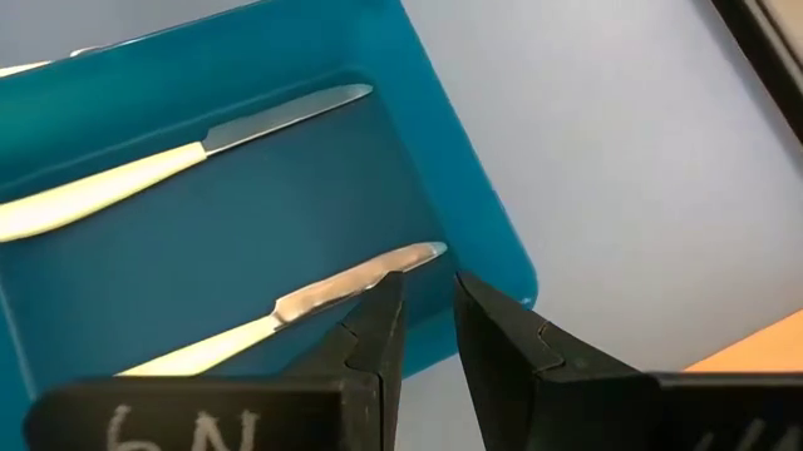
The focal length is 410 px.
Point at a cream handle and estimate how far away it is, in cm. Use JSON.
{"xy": [38, 213], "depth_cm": 21.7}
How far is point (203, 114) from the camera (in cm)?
24.7
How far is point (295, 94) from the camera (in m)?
0.26
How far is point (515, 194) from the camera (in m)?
0.27
